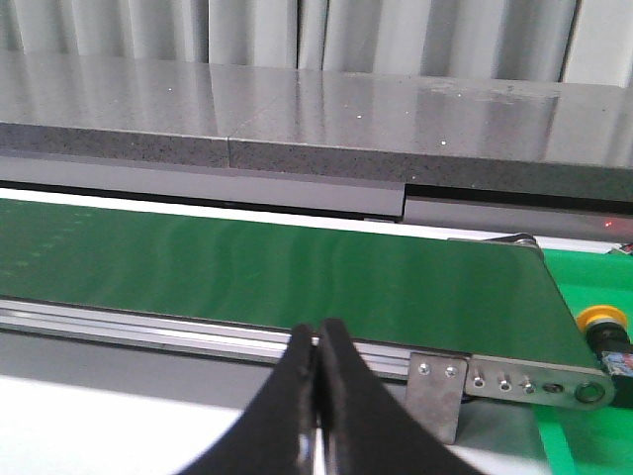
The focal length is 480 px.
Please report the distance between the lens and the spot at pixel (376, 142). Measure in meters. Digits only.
0.600
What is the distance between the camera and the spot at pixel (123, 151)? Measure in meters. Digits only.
0.625
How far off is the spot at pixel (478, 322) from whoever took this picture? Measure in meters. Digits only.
0.318
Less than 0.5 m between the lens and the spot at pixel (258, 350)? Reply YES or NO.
YES
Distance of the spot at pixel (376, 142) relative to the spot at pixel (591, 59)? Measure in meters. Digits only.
0.684
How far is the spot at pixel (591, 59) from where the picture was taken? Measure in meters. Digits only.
1.009
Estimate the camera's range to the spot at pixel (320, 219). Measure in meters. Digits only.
0.621
